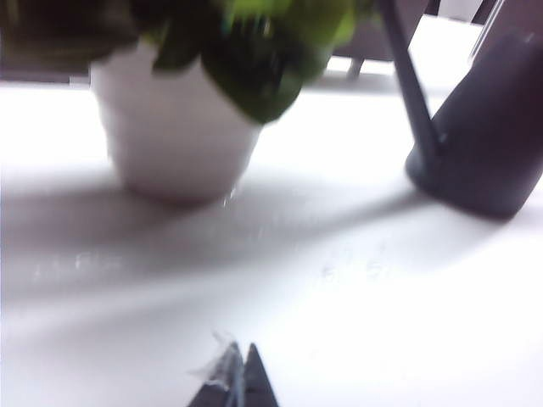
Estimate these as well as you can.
**Less than 80 centimetres from the camera: is that where the spot at (429,271) is?
A) No
B) Yes**
B

**How much further from the lens than the spot at (388,36) is the spot at (281,175)?
A) 32.7 centimetres
B) 67.6 centimetres
C) 7.7 centimetres
D) 15.8 centimetres**
C

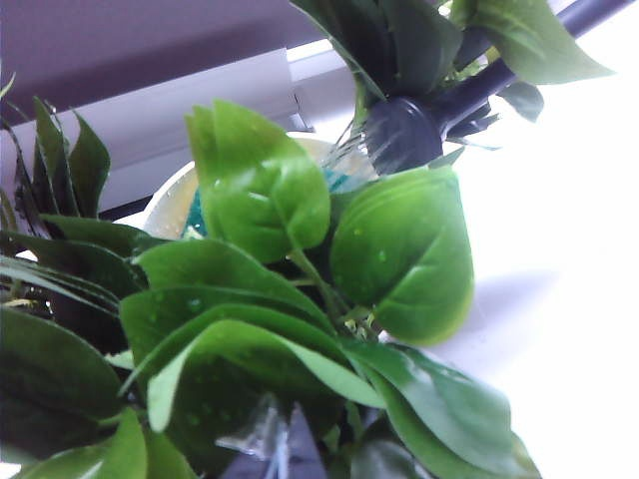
**Less than 6 centimetres from the camera: is that where the spot at (436,380) is?
A) No
B) Yes**
A

**How much further from the lens than the spot at (347,307) is the spot at (487,354)?
A) 19.0 centimetres
B) 39.2 centimetres
C) 80.8 centimetres
D) 166.5 centimetres**
A

